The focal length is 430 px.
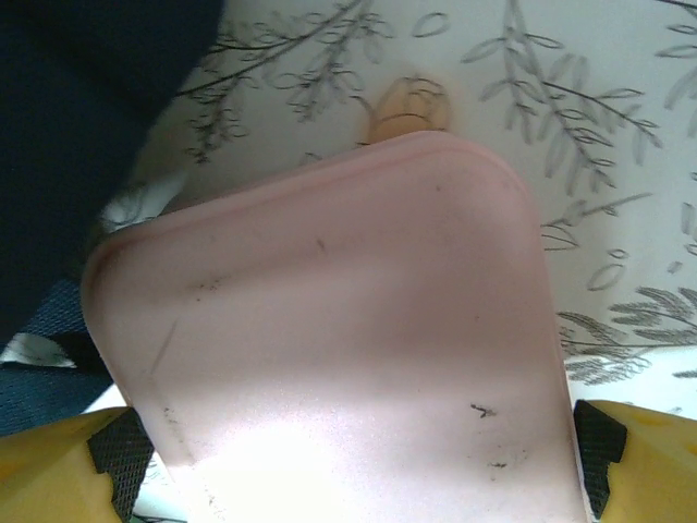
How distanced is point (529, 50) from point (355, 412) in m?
0.082

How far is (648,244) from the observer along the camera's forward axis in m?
0.099

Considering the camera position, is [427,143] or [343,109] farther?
[343,109]

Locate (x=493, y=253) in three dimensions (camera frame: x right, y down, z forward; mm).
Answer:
(24, -1, 73)

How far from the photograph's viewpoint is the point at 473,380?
8.0cm

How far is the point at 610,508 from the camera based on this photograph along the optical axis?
0.080 m

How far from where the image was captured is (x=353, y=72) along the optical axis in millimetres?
91

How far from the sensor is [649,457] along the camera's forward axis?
0.069 metres

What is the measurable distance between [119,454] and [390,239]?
68mm

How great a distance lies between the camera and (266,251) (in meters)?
0.076

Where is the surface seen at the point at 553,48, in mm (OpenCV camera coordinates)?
(42, -44, 87)

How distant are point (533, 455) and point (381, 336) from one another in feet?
0.135

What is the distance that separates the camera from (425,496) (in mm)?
89

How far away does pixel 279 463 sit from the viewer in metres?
0.088

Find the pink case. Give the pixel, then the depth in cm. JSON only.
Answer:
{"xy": [328, 327], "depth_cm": 7.9}
